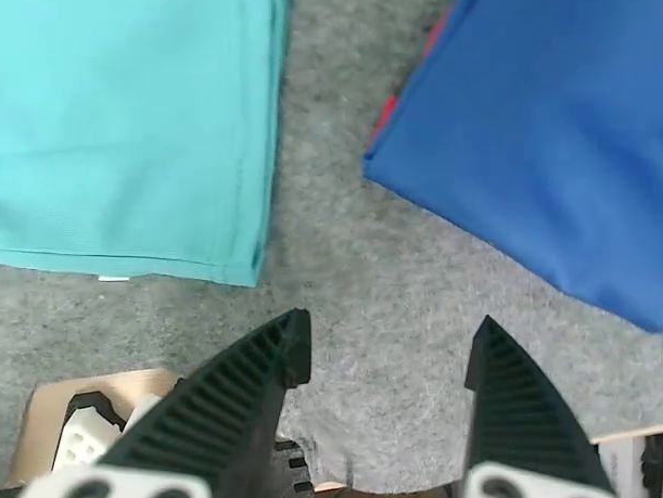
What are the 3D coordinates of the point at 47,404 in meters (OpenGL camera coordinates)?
(-0.147, -0.080, -0.257)

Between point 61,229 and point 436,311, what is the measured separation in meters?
0.183

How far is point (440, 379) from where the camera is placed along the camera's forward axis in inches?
10.19

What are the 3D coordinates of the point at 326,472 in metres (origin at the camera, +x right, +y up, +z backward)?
(-0.003, -0.126, -0.277)

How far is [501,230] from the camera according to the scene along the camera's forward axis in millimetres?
197

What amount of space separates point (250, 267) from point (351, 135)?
74 mm

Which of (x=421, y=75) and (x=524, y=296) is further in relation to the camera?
(x=524, y=296)

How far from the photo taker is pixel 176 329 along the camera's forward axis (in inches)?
9.63

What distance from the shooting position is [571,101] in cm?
18.9

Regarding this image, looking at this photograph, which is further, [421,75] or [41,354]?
[41,354]

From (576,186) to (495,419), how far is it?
0.137 metres

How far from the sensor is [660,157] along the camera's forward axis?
19.0 centimetres

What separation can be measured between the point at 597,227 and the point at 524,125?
5.1 cm

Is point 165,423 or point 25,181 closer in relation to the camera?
point 165,423

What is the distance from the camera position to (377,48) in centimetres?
21.0

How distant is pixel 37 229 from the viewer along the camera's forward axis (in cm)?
22.7

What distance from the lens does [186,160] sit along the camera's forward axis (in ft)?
0.725

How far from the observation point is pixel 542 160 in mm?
192

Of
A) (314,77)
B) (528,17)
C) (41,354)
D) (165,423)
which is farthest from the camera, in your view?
(41,354)

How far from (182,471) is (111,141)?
0.176m

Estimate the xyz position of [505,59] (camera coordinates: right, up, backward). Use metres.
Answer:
(0.066, 0.073, -0.186)

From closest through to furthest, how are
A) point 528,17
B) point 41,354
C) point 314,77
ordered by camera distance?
1. point 528,17
2. point 314,77
3. point 41,354

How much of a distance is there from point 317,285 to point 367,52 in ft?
0.359
